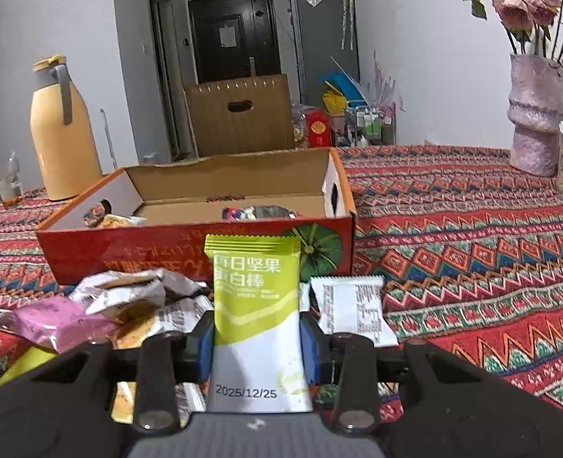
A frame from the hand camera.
Tell me how far into the scene the spot at <285, 60> sits, measured from the camera. 435 centimeters
Distance, the spot at <128, 150> to the spot at <169, 127>? 96 centimeters
Quick one: depth of the spot at <128, 150>? 270 centimeters
From this vantage point, how far off is the spot at <271, 159>? 48 centimeters
What's the camera depth reading for the spot at <392, 85>? 191 centimeters
Is the gap between the camera and the spot at <55, 352> smaller than 10 centimeters? Yes or no? No
